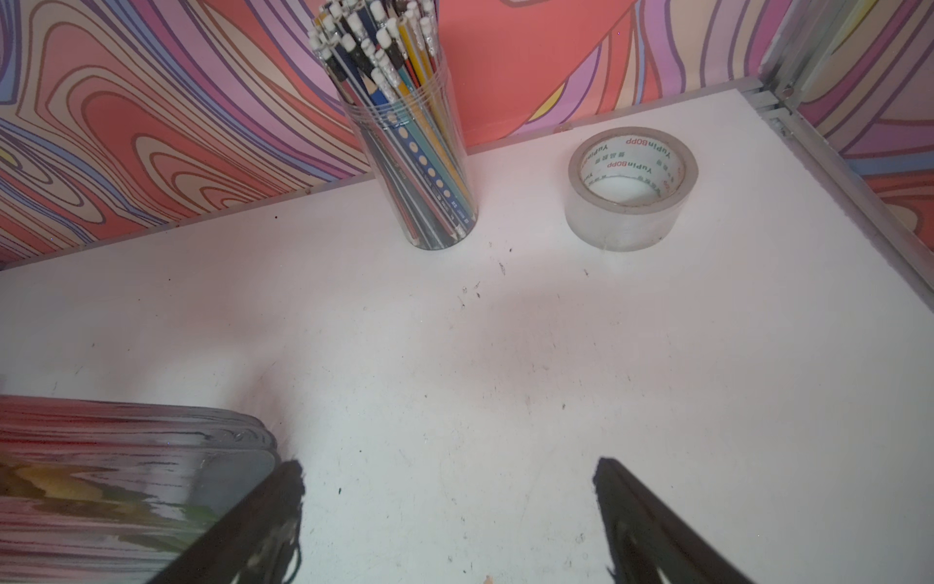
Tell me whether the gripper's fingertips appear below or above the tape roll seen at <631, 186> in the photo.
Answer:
Below
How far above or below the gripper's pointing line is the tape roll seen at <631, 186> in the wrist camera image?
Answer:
Up 3.0 cm
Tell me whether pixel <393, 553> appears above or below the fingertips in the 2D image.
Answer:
Below
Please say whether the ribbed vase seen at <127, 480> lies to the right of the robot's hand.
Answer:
No
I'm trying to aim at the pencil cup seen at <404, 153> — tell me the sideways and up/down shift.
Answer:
Left 3.8 cm, then up 6.4 cm
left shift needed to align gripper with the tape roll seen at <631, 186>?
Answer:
No
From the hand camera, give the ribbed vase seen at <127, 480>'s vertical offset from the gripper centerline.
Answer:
Down 7.8 cm
